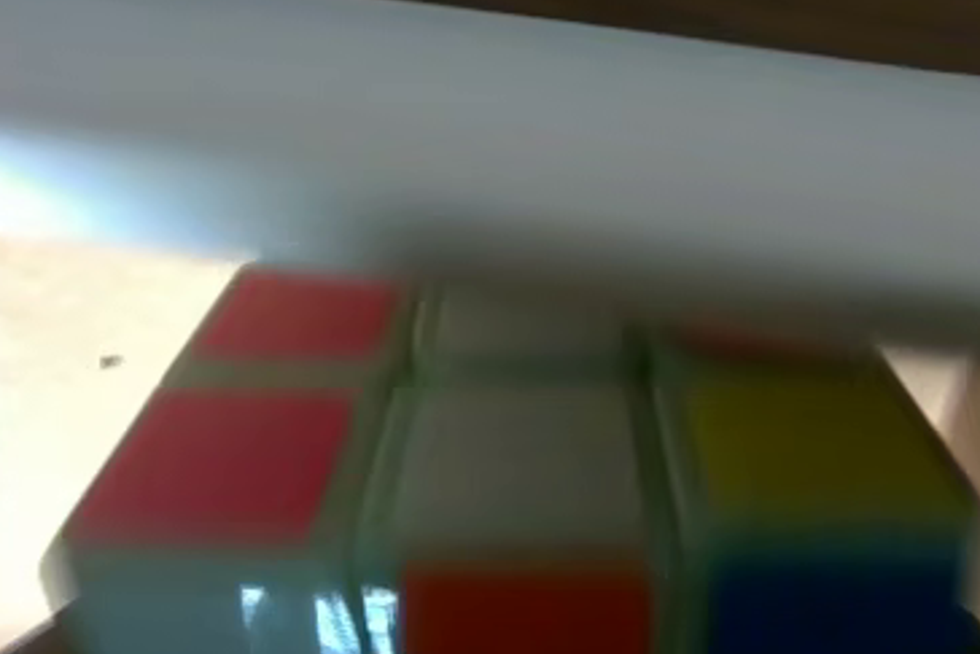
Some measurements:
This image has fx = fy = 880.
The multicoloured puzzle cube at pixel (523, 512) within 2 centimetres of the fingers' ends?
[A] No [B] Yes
A
